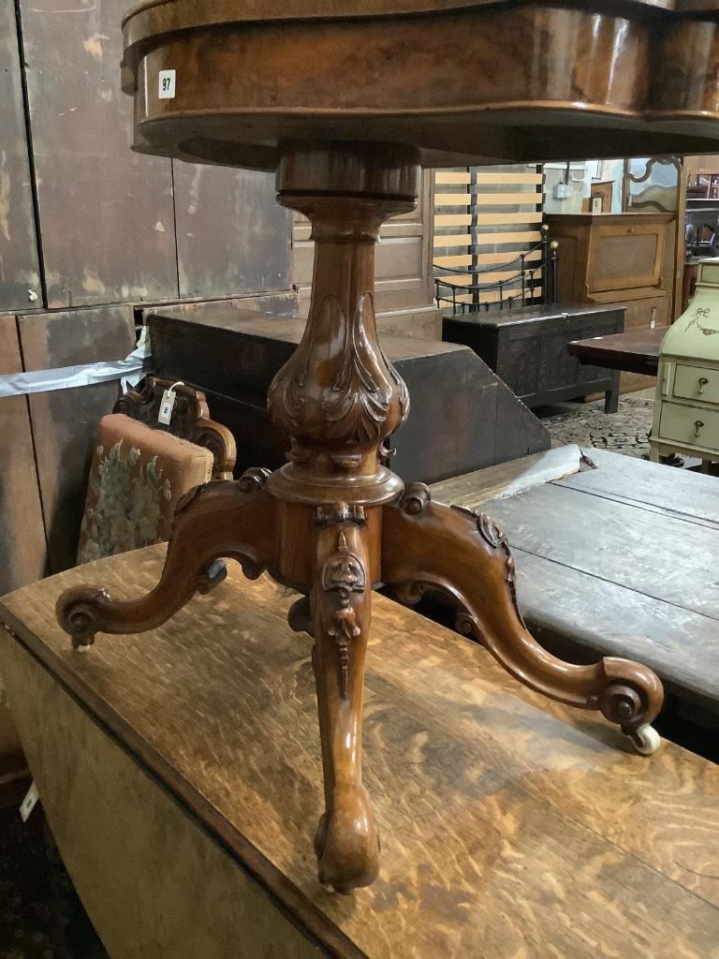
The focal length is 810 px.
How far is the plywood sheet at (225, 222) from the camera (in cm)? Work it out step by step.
Opposite edges: (232, 169), (232, 297)
Physical span ≈ 32.1 cm
Span in pixels = 297 - 169 = 128 px
Depth = focal length * physical span / span in pixels = 810 * 32.1 / 128 = 203.1 cm
